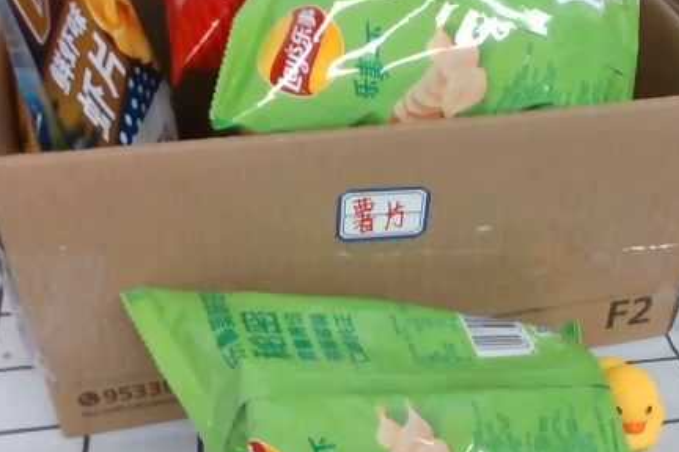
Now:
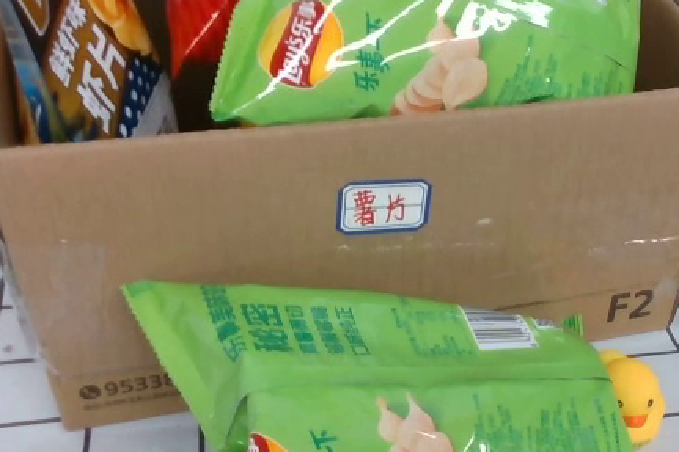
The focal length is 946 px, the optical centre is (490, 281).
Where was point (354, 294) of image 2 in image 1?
[353, 301]
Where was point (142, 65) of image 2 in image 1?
[142, 73]
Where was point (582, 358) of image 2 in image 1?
[581, 365]
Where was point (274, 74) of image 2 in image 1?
[273, 82]
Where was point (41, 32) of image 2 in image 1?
[42, 40]
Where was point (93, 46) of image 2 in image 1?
[94, 54]
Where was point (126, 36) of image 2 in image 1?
[127, 44]
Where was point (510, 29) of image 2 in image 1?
[509, 37]
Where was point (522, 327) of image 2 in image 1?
[521, 334]
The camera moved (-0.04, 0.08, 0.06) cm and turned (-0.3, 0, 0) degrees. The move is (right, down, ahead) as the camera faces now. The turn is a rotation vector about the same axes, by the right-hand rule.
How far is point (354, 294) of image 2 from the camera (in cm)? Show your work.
Match in image 1: (353, 301)
Lens distortion: small
Without the rotation = (353, 301) rotated by (0.3, 0, 0) degrees = (353, 296)
Parallax in y = 296 − 294 = 2 px, too small to triangulate
Estimated depth ≈ 39.4 cm
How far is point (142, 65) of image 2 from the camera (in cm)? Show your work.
Match in image 1: (142, 73)
Lens distortion: small
Without the rotation = (142, 73) rotated by (0.3, 0, 0) degrees = (142, 68)
Parallax in y = 68 − 65 = 3 px, too small to triangulate
Estimated depth ≈ 42.7 cm
